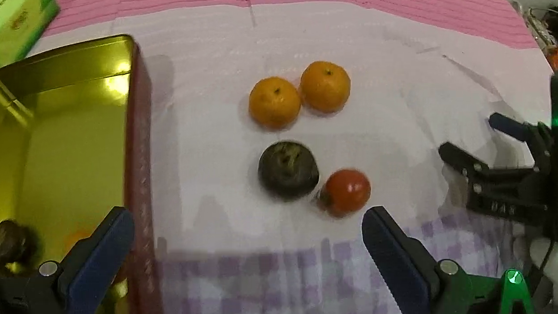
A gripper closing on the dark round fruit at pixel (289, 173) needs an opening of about 3.8 centimeters.
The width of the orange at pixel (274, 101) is 3.7 centimeters.
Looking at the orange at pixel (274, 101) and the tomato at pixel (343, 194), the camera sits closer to the tomato.
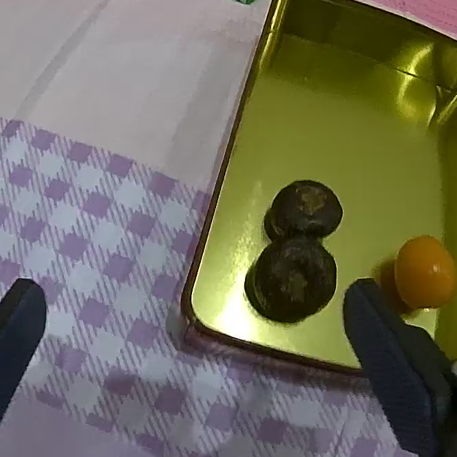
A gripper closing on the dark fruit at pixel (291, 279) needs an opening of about 4.4 centimeters.
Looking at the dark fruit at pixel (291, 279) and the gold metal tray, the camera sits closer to the dark fruit.
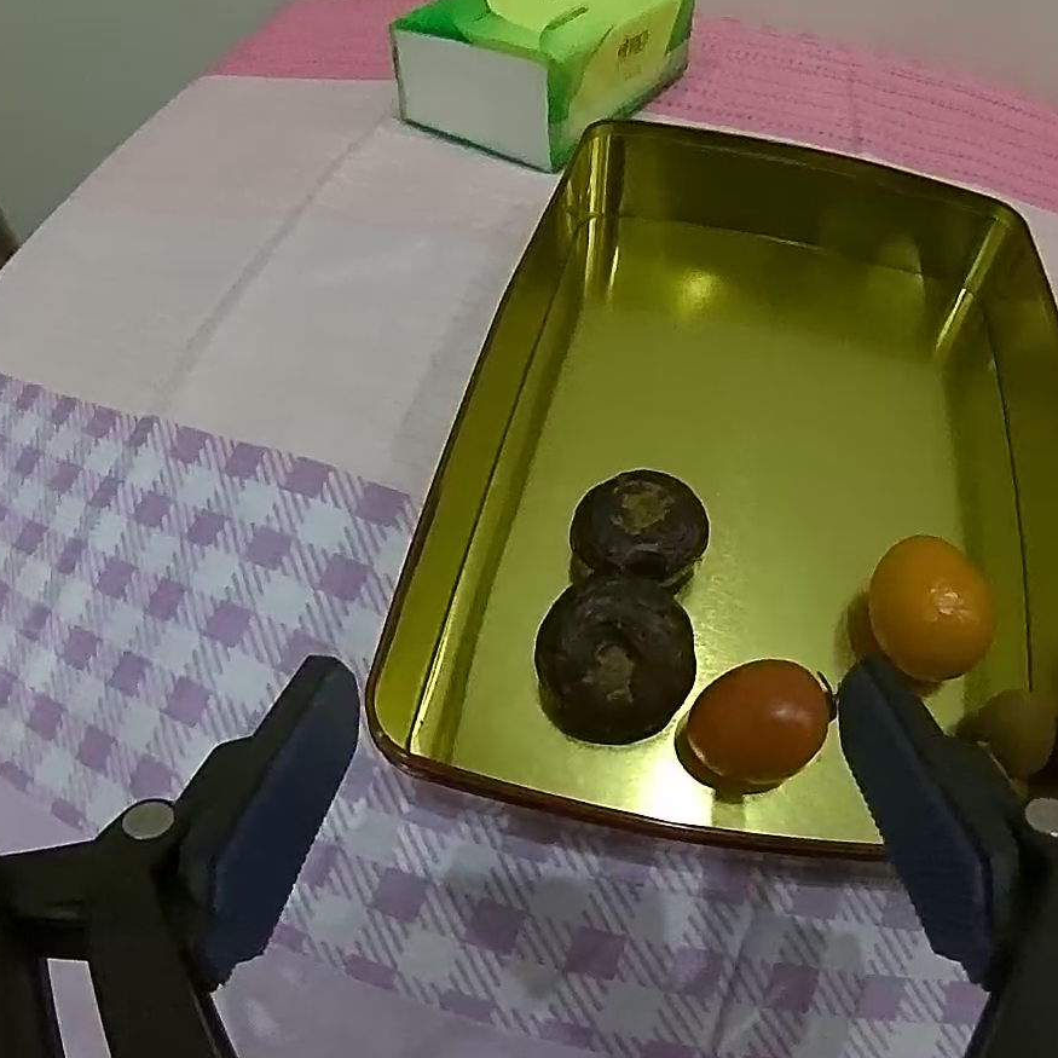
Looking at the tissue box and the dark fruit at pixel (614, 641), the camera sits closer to the dark fruit.
